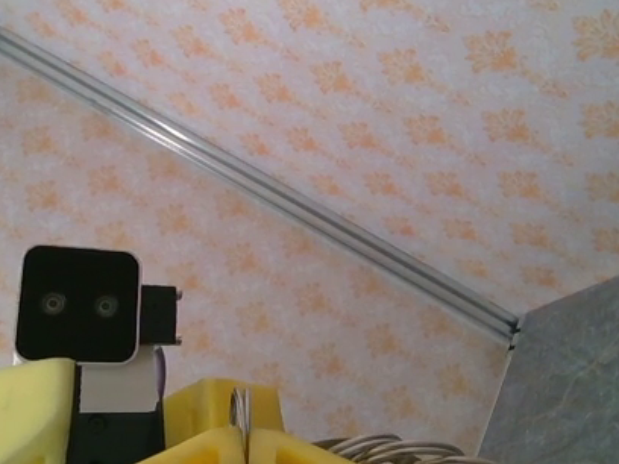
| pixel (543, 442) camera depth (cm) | 68.1 |
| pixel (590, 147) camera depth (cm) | 60.9 |
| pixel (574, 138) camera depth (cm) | 60.8 |
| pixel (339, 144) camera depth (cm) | 78.8 |
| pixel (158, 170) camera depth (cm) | 91.9 |
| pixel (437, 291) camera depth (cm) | 94.6 |
